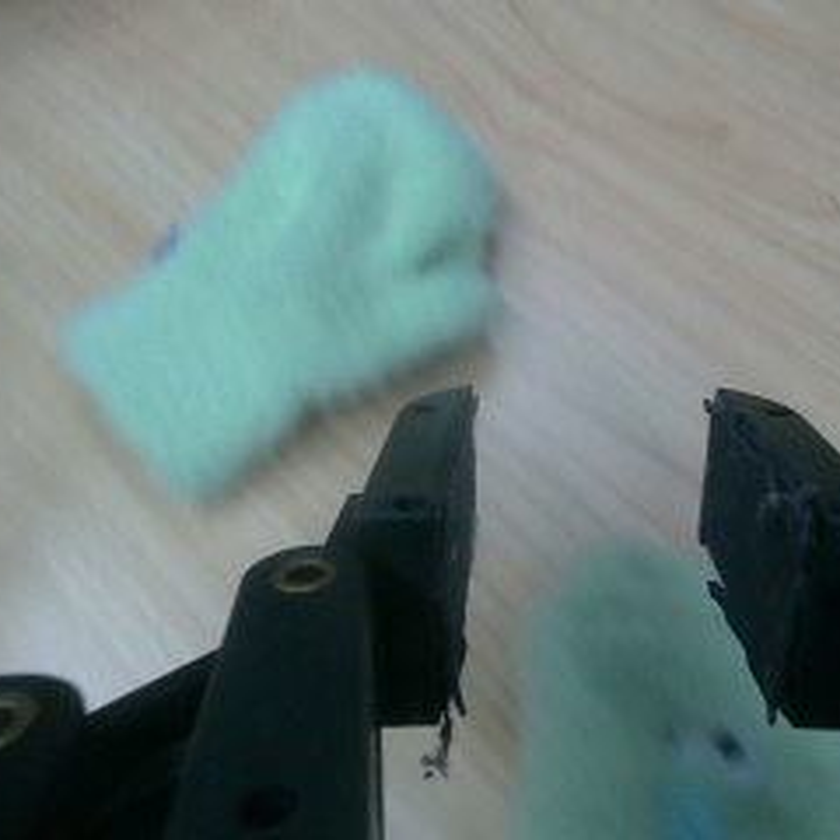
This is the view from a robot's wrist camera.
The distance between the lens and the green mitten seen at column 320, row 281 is 17.7 cm.
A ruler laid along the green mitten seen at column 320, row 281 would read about 11.0 cm.
